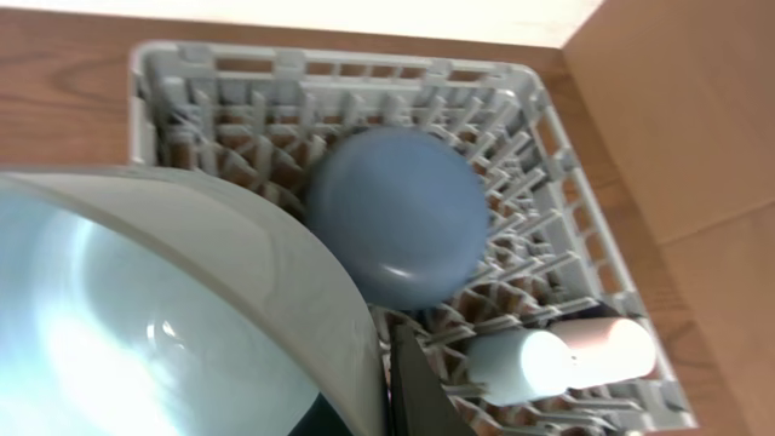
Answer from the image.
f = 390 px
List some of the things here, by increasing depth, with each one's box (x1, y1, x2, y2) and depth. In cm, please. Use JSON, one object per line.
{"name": "blue bowl", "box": [306, 127, 488, 310], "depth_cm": 37.3}
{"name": "pink cup", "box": [550, 317, 656, 389], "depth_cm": 39.6}
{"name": "gray dish rack", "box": [130, 41, 696, 436], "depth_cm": 45.9}
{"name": "brown cardboard box", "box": [563, 0, 775, 435], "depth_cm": 57.6}

